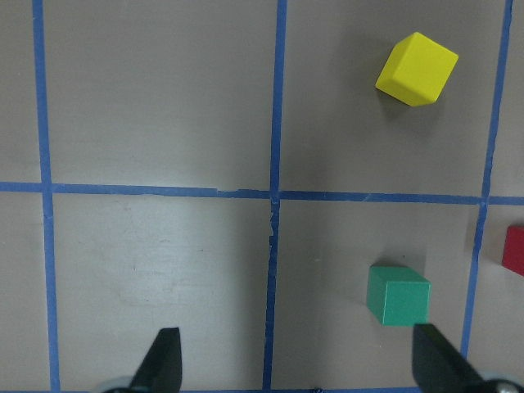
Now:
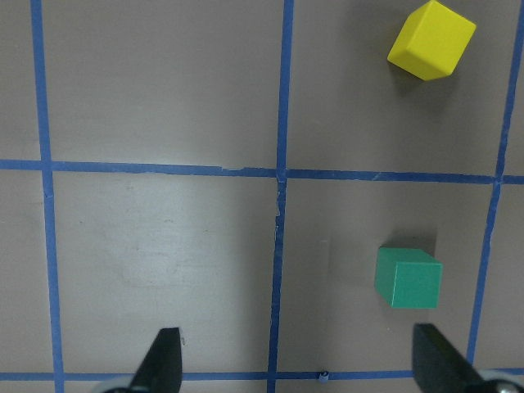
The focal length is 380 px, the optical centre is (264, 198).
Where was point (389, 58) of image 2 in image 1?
[377, 85]
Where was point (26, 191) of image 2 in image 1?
[27, 213]
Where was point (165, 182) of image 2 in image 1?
[162, 204]
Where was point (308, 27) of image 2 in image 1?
[299, 56]
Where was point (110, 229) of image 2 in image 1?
[108, 249]
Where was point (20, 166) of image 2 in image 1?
[21, 188]
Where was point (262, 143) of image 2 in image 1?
[256, 166]
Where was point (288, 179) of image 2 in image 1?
[281, 200]
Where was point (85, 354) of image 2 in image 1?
[82, 373]
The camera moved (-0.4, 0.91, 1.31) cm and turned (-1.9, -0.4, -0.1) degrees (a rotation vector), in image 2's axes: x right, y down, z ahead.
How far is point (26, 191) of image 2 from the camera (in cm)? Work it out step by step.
Same point in image 1: (27, 213)
Lens distortion: small
With the camera's turn undone = (27, 213) rotated by (1.9, 0.4, 0.1) degrees = (31, 200)
Disparity in y = 200 - 191 = 9 px, too small to triangulate
Estimated depth ≈ 38.6 cm
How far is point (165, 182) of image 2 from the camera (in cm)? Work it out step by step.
Same point in image 1: (162, 204)
Lens distortion: small
With the camera's turn undone = (162, 204) rotated by (1.9, 0.4, 0.1) degrees = (165, 191)
Disparity in y = 191 - 182 = 9 px, too small to triangulate
Estimated depth ≈ 39.4 cm
